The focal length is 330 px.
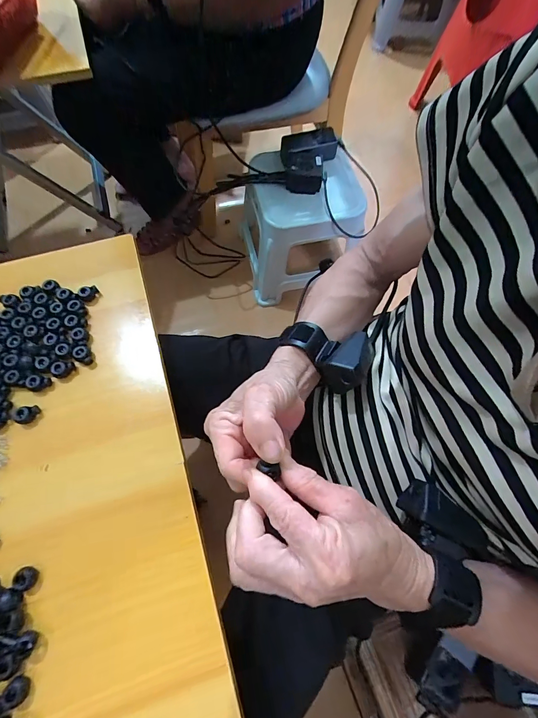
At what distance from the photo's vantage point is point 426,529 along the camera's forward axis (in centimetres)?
26.3

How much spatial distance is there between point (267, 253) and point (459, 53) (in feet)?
3.142

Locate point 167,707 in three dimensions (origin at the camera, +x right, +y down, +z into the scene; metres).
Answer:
(-0.077, 0.263, 0.252)

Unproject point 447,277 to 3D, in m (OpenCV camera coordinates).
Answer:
(0.122, -0.056, 0.229)

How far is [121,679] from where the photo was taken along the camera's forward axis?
0.258 m

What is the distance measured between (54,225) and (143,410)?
3.331ft

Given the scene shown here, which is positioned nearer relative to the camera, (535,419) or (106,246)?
(535,419)

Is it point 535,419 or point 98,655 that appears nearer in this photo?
point 535,419

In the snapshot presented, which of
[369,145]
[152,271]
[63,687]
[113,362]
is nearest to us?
[63,687]

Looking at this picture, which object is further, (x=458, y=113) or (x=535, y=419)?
(x=458, y=113)

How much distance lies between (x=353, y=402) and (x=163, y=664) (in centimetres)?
26.5

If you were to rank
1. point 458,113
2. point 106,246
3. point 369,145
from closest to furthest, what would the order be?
point 458,113 → point 106,246 → point 369,145

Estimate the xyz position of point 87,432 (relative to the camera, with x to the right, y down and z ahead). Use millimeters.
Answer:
(-184, 74, 339)

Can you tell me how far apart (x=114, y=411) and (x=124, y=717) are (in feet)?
0.787

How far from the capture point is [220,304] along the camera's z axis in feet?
3.209

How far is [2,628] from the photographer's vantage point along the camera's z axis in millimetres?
263

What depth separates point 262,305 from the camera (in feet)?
3.202

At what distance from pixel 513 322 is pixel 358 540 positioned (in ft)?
0.524

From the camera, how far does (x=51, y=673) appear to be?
0.263m

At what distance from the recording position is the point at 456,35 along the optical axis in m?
1.029

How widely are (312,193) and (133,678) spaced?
83.3cm

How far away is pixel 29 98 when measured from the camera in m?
0.939

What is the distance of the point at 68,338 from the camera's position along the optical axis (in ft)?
1.189
